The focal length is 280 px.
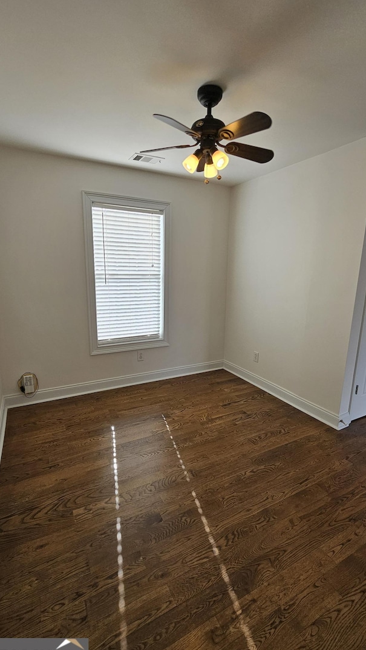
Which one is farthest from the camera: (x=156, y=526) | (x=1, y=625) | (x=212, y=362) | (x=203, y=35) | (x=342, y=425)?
(x=212, y=362)

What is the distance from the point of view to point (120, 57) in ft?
4.86

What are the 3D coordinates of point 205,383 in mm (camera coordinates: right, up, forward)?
(297, -779, 3711)

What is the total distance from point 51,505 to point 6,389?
1619mm

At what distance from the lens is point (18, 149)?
2642mm

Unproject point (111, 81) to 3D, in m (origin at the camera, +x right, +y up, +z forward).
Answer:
(-0.43, 1.45, 1.67)

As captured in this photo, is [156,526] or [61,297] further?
[61,297]

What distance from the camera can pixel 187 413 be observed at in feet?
9.57

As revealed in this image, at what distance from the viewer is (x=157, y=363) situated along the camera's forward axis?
376 centimetres

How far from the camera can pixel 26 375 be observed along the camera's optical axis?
2.96m

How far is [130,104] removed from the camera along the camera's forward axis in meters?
1.91

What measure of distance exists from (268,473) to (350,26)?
2.59 metres

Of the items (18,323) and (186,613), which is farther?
(18,323)

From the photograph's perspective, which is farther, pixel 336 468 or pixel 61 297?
pixel 61 297

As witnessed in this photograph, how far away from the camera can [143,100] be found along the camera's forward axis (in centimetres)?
186

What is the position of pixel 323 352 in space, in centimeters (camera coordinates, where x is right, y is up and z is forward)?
(139, -28, 278)

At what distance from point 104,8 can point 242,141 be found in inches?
59.5

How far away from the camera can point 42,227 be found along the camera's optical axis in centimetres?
286

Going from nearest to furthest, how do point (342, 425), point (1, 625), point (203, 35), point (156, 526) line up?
point (1, 625)
point (203, 35)
point (156, 526)
point (342, 425)

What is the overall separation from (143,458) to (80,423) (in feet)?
2.70

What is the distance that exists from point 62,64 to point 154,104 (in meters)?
0.60

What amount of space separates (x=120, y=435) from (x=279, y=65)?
2.82 metres

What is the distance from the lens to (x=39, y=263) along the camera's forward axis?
9.50ft
